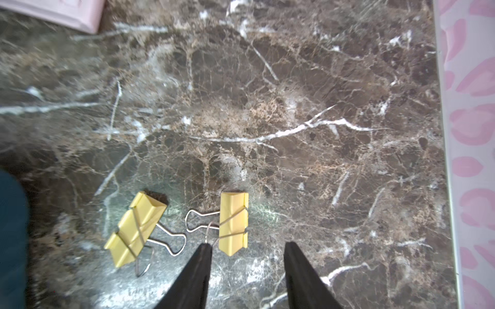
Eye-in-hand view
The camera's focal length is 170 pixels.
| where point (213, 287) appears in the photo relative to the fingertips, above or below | below |
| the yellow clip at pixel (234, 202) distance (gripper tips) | 7 cm |
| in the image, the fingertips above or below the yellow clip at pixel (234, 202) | below |
